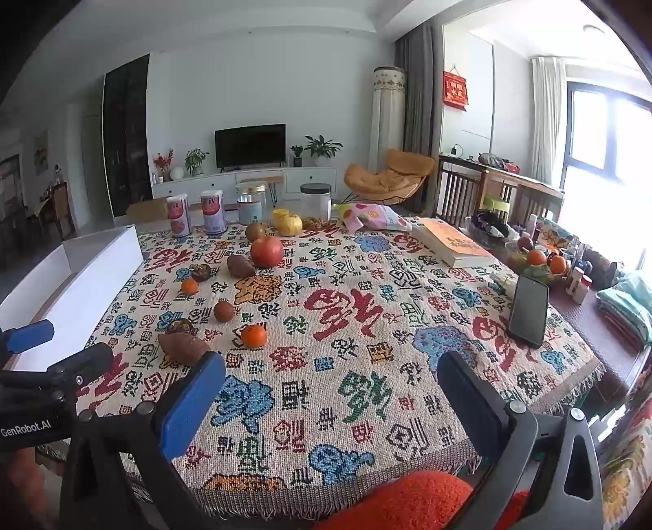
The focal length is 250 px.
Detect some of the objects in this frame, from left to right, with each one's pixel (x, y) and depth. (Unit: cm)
pink white canister: [178, 212]; 59.6 cm
pink white canister: [211, 200]; 59.3 cm
clear jar: [252, 200]; 62.6 cm
black television: [262, 144]; 261.5 cm
red apple: [267, 252]; 46.7 cm
yellow fruit: [290, 225]; 61.3 cm
clear jar: [316, 199]; 64.5 cm
pink plastic bag: [355, 216]; 65.0 cm
tan leather chair: [405, 173]; 226.2 cm
orange book: [456, 249]; 52.0 cm
red apple: [525, 242]; 70.8 cm
black smartphone: [527, 321]; 33.1 cm

